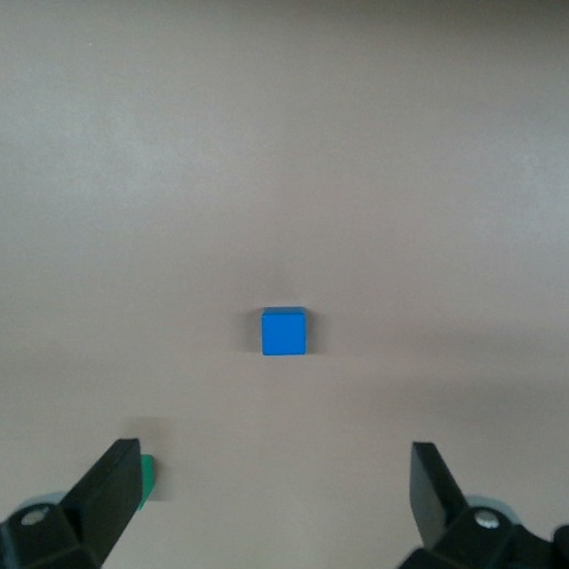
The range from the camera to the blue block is 21 inches.
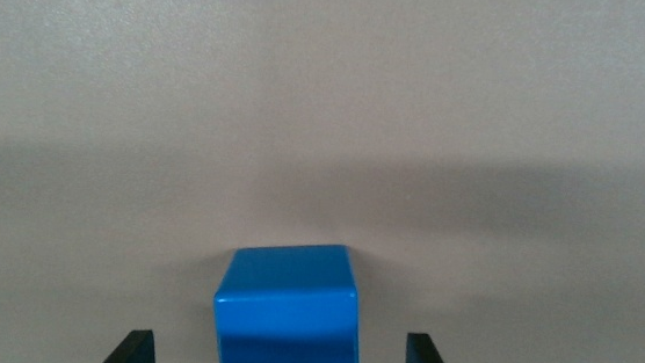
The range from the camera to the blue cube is 6 inches.
